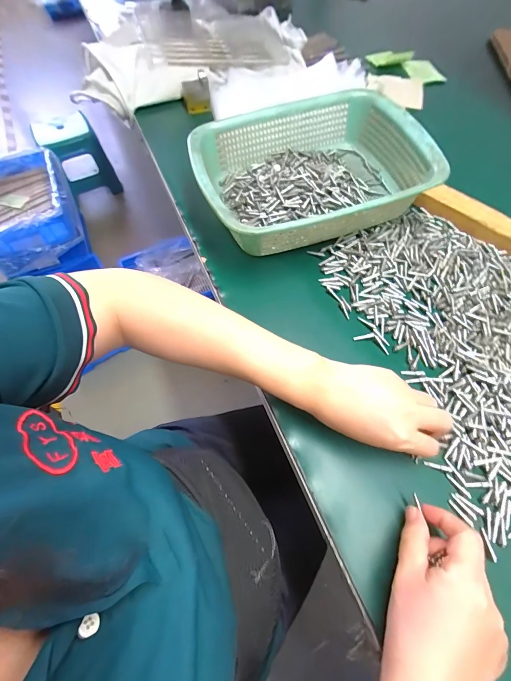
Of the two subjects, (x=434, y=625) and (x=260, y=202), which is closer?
(x=434, y=625)

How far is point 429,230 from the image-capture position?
0.451 meters

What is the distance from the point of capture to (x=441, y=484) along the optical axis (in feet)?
1.018

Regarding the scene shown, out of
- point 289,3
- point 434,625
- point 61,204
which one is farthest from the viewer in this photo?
point 61,204

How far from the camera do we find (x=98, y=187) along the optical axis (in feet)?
4.705

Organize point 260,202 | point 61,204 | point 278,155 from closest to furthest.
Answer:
point 260,202, point 278,155, point 61,204

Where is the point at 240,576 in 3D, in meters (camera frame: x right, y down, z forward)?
(-0.015, 0.230, 0.324)

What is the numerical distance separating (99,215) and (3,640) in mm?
1602

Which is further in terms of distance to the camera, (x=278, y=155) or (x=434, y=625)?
(x=278, y=155)

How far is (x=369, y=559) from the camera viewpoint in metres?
0.277

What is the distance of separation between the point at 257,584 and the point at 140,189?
1.575 metres

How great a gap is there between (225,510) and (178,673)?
0.630 feet

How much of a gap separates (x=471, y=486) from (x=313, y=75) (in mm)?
710

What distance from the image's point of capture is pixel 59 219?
3.342ft

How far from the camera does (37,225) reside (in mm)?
1018

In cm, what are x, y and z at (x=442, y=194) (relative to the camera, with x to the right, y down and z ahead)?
(26.7, -20.9, 46.9)

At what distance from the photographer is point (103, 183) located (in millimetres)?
1423

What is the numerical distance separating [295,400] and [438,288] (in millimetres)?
257

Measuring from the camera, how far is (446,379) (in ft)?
1.168

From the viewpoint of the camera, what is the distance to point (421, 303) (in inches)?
15.88

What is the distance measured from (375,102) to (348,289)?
0.921 ft

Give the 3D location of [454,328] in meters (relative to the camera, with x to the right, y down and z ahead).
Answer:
(0.231, -0.015, 0.385)

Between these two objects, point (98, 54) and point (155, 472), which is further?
point (98, 54)
